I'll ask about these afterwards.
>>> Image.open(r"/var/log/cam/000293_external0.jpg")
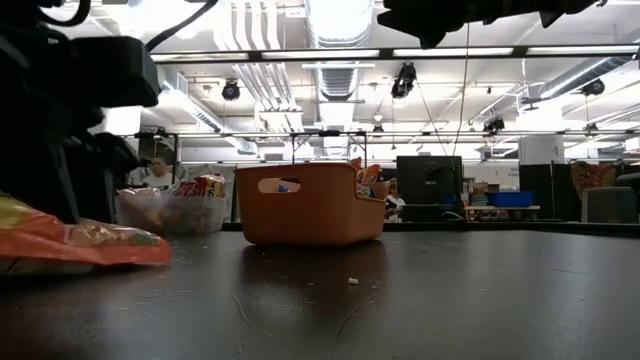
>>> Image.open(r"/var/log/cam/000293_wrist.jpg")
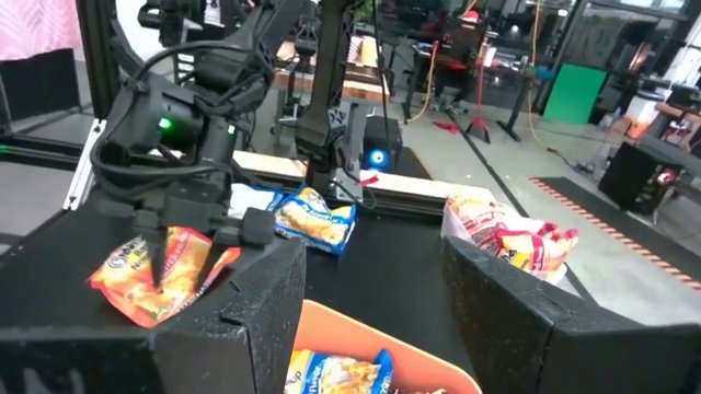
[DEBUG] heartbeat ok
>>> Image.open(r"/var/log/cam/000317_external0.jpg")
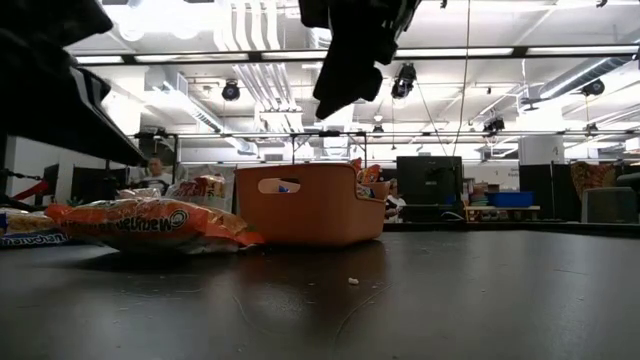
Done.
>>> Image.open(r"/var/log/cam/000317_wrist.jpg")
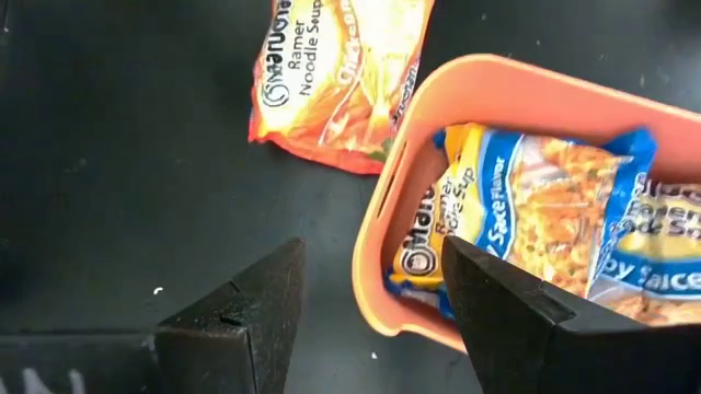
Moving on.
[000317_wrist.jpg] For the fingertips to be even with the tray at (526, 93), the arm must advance 92 millimetres.
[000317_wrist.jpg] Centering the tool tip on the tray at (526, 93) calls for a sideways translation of 80 millimetres right.
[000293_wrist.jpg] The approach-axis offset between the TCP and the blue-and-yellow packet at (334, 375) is 151 millimetres.
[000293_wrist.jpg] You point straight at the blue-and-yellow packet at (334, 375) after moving 23 millimetres left and 213 millimetres down.
